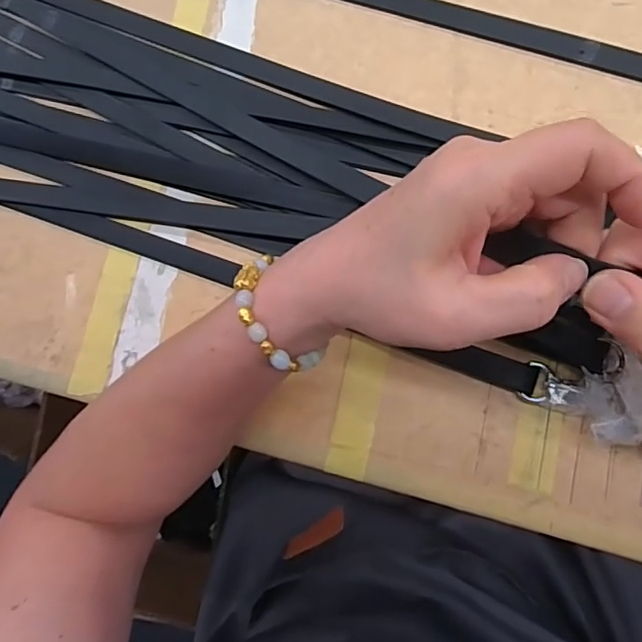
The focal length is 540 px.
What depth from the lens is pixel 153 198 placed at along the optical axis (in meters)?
0.364

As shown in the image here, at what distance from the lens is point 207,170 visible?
349 mm

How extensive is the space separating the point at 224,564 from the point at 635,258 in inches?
18.87

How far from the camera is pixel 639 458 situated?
0.286m

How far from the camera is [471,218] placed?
0.176 meters

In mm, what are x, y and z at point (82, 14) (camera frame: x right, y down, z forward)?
(-166, -216, 372)

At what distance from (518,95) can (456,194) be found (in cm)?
17.6

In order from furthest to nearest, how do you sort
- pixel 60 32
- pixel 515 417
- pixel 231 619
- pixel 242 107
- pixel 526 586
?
pixel 231 619, pixel 526 586, pixel 60 32, pixel 242 107, pixel 515 417

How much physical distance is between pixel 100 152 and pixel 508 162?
11.72 inches

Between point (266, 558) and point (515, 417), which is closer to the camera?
point (515, 417)

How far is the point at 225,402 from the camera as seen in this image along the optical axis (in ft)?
0.905

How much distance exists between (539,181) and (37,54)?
0.380 metres

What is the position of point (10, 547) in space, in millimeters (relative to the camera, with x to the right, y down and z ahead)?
(-155, 112, 305)

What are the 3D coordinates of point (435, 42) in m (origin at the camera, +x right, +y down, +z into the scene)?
(0.072, -0.175, 0.314)

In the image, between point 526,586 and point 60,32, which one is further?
point 526,586

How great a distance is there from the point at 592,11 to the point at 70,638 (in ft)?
1.377

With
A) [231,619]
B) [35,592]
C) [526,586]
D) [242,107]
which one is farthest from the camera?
[231,619]

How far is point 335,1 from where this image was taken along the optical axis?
0.333 m

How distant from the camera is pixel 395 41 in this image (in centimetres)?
32.1

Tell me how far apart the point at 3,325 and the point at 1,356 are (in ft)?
0.068

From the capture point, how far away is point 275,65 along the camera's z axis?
0.341 metres

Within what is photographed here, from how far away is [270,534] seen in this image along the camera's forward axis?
533 millimetres

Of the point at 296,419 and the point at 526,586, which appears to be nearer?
the point at 296,419
